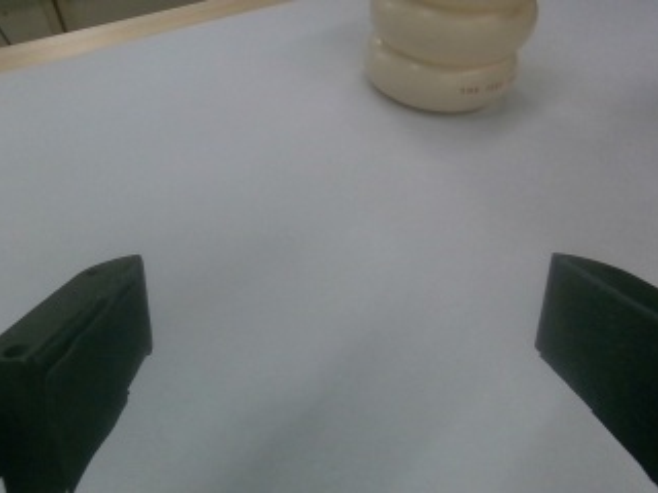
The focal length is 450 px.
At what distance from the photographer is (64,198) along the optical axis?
0.218 meters

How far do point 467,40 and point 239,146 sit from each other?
0.469 feet

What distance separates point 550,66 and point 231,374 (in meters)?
0.338

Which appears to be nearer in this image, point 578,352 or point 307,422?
point 578,352

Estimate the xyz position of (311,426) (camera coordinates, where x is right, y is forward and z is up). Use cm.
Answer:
(-0.6, 15.3, -6.2)

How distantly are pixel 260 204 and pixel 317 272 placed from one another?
2.05 inches

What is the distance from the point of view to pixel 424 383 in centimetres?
16.7

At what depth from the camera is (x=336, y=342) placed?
6.91 inches

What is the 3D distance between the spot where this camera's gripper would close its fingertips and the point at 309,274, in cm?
8.5

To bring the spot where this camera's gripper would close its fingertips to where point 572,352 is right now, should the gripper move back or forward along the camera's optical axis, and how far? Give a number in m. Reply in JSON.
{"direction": "back", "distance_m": 0.024}

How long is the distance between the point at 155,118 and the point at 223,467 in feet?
0.702

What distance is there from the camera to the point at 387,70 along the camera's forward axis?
287mm

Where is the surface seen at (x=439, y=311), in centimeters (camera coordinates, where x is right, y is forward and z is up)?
(4.6, 19.0, -2.7)

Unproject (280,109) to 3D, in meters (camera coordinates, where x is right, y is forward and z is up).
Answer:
(-0.032, 0.287, 0.089)

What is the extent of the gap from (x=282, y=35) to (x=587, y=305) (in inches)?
13.62

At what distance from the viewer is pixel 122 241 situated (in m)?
0.201

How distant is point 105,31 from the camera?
404 mm

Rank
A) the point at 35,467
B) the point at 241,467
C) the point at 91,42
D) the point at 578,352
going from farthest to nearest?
1. the point at 91,42
2. the point at 241,467
3. the point at 578,352
4. the point at 35,467

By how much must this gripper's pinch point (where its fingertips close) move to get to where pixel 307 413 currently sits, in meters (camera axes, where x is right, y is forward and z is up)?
(-0.011, 0.042, -0.052)

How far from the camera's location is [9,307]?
17.3 cm

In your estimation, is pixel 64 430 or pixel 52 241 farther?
pixel 52 241

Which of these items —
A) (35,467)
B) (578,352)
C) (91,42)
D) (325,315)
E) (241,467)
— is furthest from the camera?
(91,42)

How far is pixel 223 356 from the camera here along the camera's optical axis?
0.167 m

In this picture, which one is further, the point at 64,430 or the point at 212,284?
the point at 212,284

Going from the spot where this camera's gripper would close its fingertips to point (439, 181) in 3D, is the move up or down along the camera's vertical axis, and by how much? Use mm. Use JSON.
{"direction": "up", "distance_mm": 42}

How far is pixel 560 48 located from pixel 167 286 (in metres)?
0.369

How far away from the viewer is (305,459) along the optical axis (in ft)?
0.476
